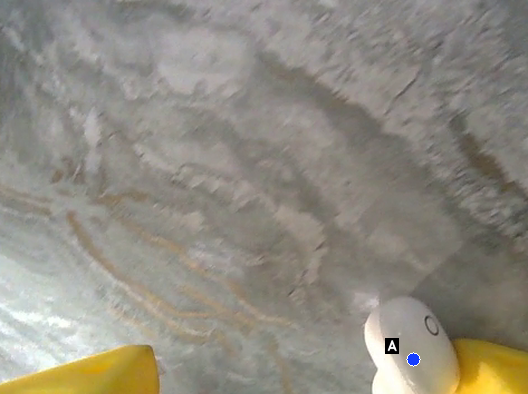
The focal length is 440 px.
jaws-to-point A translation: right by 21 mm, up by 9 mm, back by 8 mm
